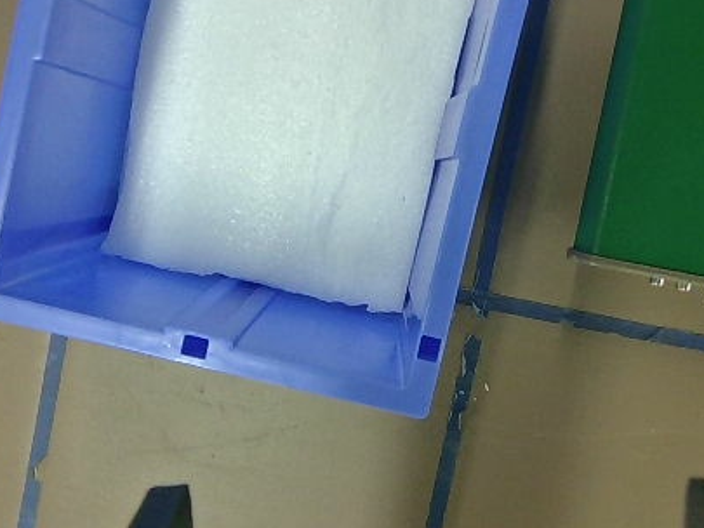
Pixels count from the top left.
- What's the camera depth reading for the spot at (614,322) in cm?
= 47
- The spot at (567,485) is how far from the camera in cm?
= 48
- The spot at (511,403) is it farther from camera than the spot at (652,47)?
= yes
